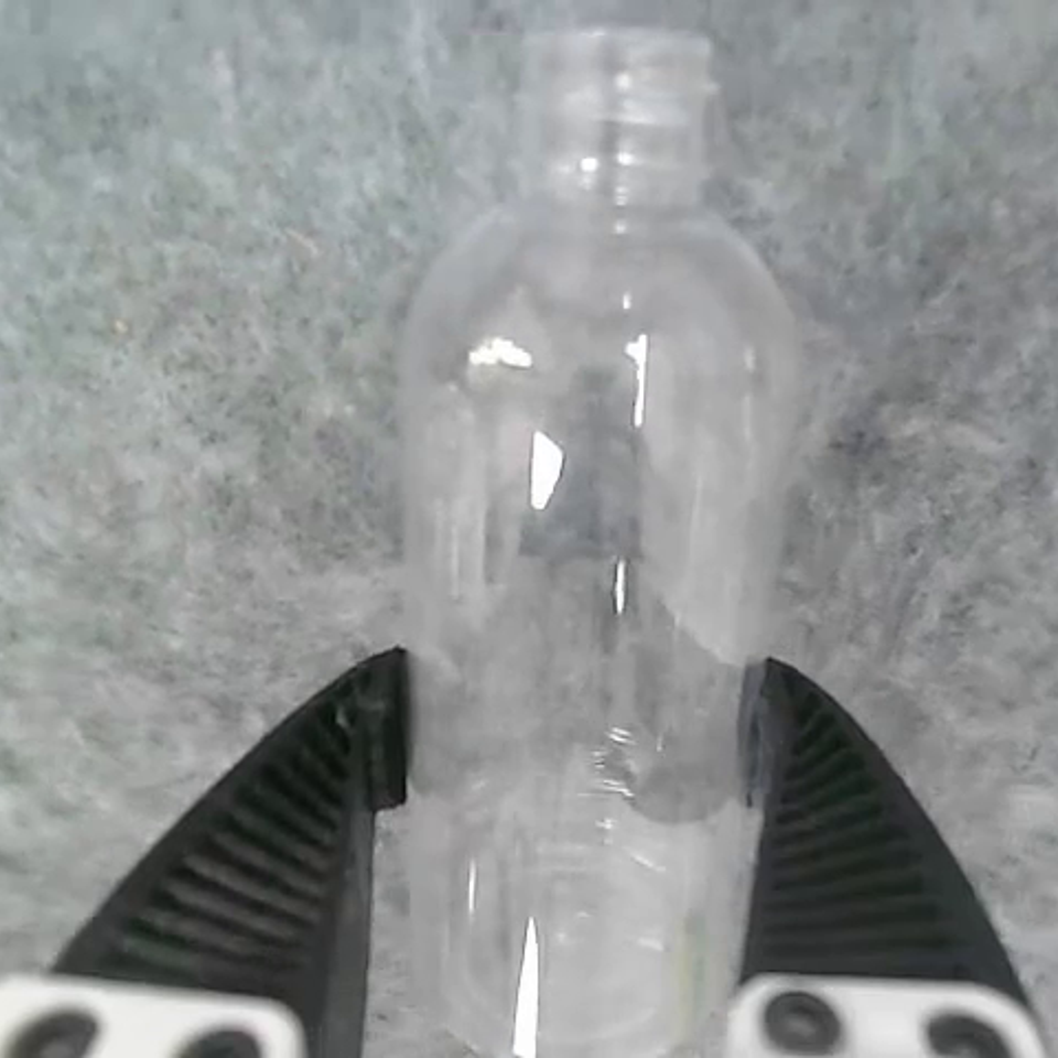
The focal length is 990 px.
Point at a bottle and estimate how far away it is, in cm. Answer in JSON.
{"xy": [598, 364], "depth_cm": 11.3}
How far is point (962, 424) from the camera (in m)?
0.12
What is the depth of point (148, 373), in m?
0.12
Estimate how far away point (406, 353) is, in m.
0.12
